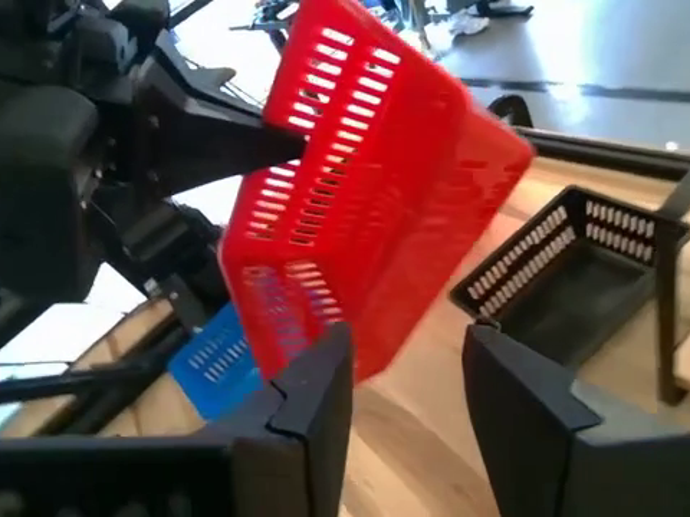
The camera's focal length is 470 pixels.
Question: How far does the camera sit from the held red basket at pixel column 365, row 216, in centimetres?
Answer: 26.7 cm

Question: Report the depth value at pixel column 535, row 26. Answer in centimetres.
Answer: 271.2 cm

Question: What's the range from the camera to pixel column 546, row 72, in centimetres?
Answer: 233.1 cm

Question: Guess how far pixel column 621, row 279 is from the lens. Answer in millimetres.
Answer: 373 mm

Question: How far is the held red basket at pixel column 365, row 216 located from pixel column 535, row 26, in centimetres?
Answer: 301.4 cm

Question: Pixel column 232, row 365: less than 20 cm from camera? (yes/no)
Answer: no

